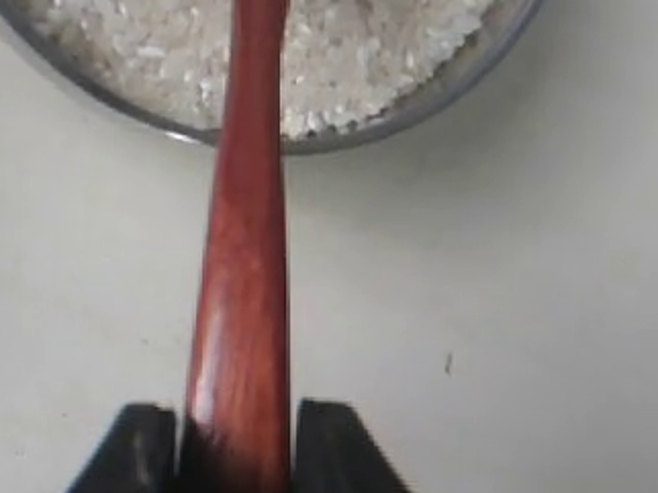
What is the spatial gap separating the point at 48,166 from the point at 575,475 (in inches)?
6.97

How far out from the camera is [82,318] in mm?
244

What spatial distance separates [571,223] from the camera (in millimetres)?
304

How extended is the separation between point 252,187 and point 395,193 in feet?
0.544

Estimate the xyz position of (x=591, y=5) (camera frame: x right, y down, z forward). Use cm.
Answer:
(7.7, -7.2, 30.5)

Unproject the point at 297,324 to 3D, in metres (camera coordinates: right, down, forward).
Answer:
(-0.008, 0.021, 0.268)

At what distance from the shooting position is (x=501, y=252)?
0.294 metres

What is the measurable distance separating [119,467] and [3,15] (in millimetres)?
103

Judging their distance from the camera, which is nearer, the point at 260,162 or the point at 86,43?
the point at 260,162

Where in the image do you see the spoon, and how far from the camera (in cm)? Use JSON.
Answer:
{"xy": [242, 191], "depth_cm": 11.5}

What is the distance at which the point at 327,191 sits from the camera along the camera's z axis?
0.270m

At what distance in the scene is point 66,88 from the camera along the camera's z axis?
0.596 feet

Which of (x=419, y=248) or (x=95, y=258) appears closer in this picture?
(x=95, y=258)

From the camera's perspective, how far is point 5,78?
0.234 metres

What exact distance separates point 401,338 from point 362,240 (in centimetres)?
3.0

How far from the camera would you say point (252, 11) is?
0.425ft

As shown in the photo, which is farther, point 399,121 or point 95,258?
point 95,258

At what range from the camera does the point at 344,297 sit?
0.897 feet
